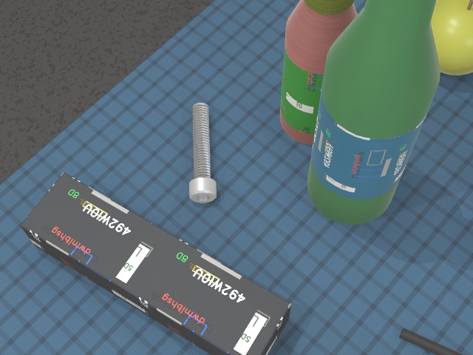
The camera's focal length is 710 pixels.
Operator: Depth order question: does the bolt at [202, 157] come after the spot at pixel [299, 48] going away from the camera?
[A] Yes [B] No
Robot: A
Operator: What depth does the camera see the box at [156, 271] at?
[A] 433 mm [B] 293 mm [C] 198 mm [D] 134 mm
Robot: A
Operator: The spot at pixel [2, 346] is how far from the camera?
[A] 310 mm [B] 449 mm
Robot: B
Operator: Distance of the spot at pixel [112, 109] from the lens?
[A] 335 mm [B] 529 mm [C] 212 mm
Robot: B
